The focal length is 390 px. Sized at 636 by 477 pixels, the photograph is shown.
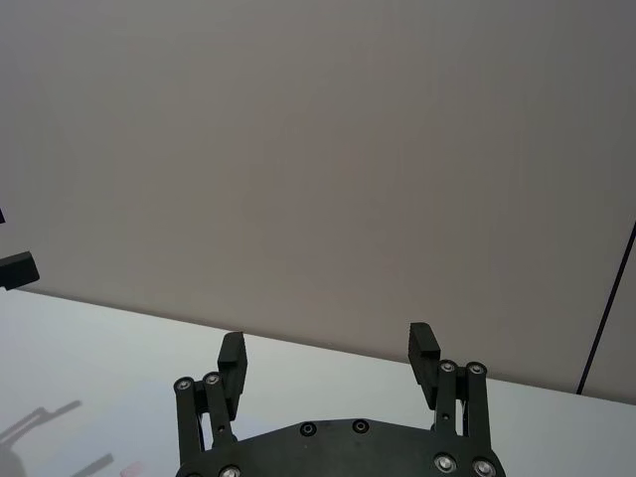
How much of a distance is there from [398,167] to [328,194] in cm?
8.3

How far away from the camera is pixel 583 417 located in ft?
1.340

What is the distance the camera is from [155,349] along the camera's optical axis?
1.535 feet

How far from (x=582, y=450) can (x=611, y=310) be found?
145 millimetres

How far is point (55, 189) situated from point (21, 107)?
10.6 centimetres

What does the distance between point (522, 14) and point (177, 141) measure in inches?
14.49

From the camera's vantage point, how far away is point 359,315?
49.0 centimetres

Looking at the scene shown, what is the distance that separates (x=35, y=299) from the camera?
541mm

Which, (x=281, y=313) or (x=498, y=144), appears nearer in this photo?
(x=498, y=144)

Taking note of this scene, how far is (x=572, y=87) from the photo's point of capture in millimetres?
336

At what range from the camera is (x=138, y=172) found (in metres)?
0.487

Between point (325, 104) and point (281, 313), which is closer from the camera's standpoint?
point (325, 104)

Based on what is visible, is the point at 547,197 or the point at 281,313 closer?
the point at 547,197

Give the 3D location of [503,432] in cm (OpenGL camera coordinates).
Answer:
(18.5, -19.6, -39.0)

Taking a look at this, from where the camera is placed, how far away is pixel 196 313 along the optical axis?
551 mm

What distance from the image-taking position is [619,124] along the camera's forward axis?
0.341m

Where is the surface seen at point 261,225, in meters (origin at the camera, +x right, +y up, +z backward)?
(-0.071, 0.016, -0.478)

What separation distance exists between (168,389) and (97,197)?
27.6 centimetres

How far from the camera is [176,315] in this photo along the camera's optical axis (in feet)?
1.834

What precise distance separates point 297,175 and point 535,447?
1.201ft

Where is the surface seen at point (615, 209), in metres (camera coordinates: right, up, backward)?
(0.284, 0.028, -0.371)
